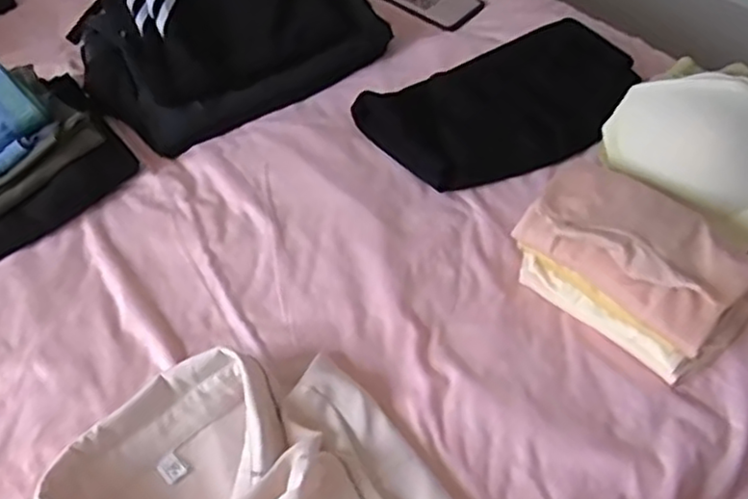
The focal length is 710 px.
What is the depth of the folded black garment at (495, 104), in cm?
78.4
